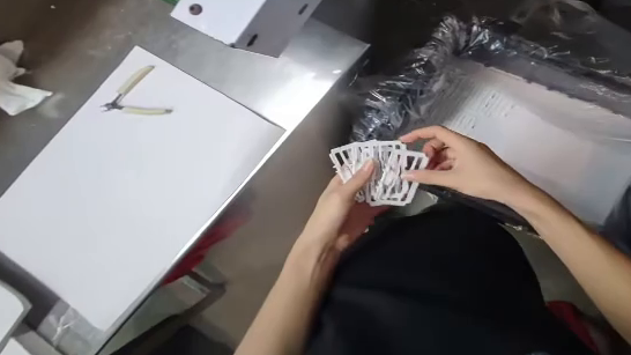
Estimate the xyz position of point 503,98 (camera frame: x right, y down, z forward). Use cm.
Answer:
(38.7, -21.0, 68.5)

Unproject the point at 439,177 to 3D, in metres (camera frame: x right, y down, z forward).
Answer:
(0.130, 0.001, 0.379)

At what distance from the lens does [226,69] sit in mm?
552

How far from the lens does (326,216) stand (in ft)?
1.39

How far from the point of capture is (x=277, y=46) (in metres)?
0.37

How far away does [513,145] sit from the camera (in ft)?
2.37

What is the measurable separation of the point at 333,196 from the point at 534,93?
557mm

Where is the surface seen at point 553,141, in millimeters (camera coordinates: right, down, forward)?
(491, -90, 690)

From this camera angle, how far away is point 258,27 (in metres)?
0.32

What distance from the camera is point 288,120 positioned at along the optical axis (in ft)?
1.81

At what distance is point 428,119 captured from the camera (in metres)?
0.75

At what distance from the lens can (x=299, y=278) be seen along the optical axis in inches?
16.37

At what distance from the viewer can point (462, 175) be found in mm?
368
